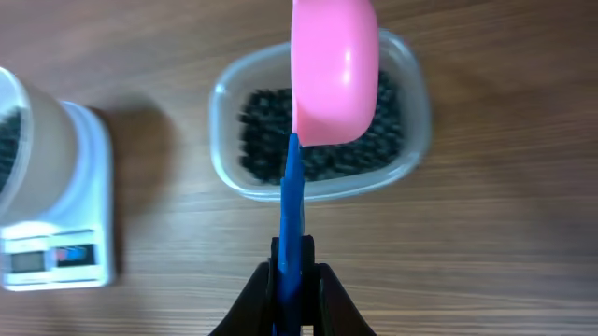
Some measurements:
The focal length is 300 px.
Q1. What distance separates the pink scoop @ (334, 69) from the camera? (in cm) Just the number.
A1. 11

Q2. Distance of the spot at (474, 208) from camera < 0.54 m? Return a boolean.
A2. true

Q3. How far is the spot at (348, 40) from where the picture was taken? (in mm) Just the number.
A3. 108

